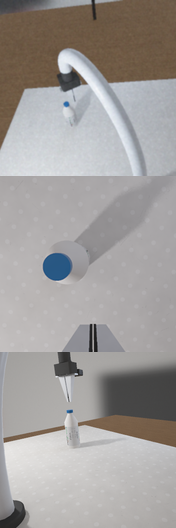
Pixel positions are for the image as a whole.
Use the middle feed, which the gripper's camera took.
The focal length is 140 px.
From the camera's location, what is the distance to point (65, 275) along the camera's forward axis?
14.8 cm

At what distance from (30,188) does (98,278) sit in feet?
0.869

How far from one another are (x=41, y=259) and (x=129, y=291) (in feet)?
0.756

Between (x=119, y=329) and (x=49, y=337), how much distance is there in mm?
179

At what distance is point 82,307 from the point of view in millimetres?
344

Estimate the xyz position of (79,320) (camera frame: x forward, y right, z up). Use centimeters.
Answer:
(34.8, -2.2, -14.4)

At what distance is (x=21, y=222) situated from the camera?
330 millimetres

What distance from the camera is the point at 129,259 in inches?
12.99

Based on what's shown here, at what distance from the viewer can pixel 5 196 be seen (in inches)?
12.84

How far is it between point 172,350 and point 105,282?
25.0 centimetres

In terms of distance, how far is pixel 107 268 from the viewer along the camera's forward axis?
33.3cm

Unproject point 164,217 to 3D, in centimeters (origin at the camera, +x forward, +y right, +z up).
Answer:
(31.8, 18.1, 11.0)

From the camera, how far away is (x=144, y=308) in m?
0.339

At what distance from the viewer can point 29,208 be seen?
0.327 meters

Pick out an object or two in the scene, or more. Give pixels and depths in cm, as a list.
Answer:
- bottle (62, 264): 14.7 cm
